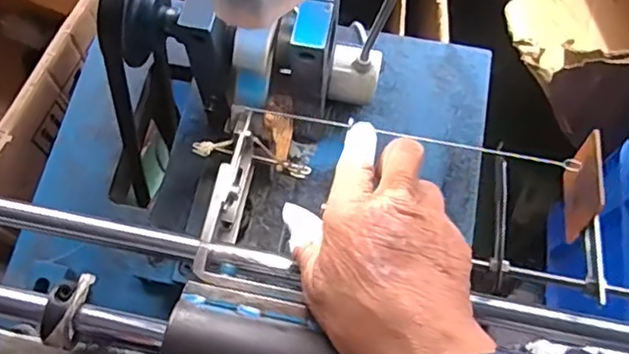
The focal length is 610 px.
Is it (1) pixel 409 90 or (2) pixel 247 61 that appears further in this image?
(1) pixel 409 90

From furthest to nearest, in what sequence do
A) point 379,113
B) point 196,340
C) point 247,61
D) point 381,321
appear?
point 379,113
point 247,61
point 196,340
point 381,321

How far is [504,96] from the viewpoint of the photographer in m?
1.129

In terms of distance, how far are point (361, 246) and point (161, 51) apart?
0.895 feet

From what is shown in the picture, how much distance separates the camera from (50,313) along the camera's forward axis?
29.9 centimetres

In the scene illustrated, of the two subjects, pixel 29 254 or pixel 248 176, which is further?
pixel 29 254

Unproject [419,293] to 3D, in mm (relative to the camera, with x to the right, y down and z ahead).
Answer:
(45, 50, 269)

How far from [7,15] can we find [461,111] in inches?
27.05

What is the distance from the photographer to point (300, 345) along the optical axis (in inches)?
11.75

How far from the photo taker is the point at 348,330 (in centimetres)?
27.2

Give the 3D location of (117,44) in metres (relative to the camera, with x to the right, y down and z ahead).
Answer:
(-0.124, -0.084, 0.376)

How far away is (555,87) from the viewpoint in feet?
2.235

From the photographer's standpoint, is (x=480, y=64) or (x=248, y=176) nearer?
(x=248, y=176)

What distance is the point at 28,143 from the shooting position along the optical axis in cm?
53.8

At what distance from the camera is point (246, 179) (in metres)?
0.377

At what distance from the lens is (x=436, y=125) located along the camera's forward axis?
48.2 centimetres

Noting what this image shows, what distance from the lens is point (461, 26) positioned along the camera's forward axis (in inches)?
44.37

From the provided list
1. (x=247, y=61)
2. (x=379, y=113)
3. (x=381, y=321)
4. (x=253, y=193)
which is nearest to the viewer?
(x=381, y=321)

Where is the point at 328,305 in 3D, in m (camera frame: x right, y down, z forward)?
(0.006, 0.058, 0.281)

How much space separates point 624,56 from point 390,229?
18.02 inches

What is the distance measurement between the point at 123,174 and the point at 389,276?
0.285 meters

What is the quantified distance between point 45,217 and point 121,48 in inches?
4.51

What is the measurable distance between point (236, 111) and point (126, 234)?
9.9 cm
